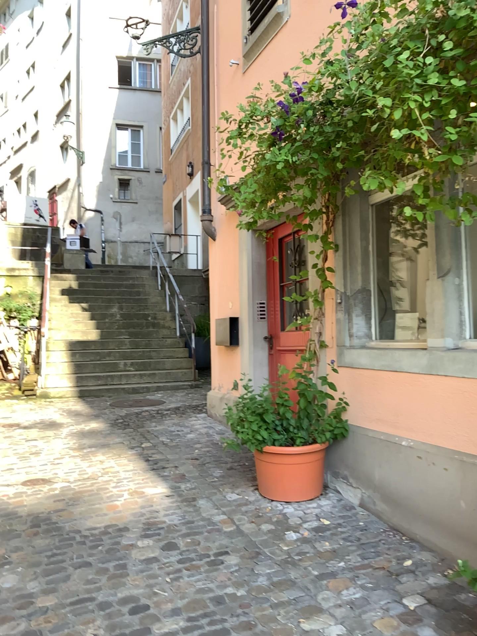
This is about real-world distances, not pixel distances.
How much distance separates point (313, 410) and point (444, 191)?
167 centimetres

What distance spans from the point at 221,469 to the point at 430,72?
9.63ft

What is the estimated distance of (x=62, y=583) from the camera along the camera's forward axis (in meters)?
2.41

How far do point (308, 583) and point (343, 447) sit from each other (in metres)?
1.20

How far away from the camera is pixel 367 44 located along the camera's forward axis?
2.25 meters

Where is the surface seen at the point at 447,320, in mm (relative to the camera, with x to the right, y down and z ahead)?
(1061, 22, 2707)

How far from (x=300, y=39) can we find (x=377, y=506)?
3417 millimetres

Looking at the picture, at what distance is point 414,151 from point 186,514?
92.0 inches

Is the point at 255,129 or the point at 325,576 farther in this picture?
the point at 255,129

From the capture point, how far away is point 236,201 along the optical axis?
3289 millimetres

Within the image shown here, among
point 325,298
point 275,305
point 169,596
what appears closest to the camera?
point 169,596

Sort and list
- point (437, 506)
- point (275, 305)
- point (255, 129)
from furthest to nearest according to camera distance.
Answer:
point (275, 305)
point (255, 129)
point (437, 506)

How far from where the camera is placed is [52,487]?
3.57 metres

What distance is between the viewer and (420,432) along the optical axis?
2.82m

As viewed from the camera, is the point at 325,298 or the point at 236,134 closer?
the point at 236,134

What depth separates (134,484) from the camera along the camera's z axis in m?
3.62

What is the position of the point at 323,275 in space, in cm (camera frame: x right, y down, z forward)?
(56, -27, 358)

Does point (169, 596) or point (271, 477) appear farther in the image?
point (271, 477)

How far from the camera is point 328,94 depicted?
9.71ft

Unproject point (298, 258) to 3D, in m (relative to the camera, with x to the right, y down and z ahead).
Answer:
(0.50, -0.49, 4.50)

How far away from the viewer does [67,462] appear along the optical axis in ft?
13.3

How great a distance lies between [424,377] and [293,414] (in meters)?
1.02

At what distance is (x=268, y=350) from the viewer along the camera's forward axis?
16.1 ft
